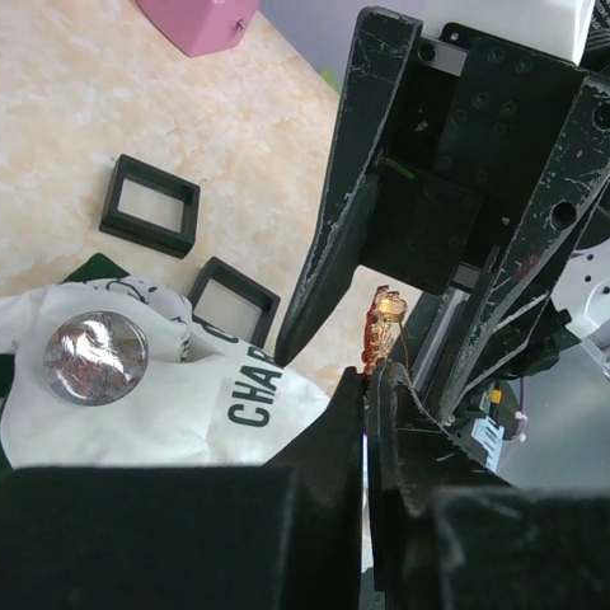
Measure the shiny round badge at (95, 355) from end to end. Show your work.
Physical span ≈ 4.3 cm
Endpoints: (95, 311), (95, 406)
Span in pixels = 406 - 311 = 95 px
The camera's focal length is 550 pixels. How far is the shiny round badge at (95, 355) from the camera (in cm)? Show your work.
Depth = focal length * physical span / span in pixels = 550 * 4.3 / 95 = 24.9 cm
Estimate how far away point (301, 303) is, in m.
0.175
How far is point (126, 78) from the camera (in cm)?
51.7
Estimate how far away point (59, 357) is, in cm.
23.5
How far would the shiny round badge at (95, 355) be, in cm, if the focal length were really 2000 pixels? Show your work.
Depth = focal length * physical span / span in pixels = 2000 * 4.3 / 95 = 90.5 cm
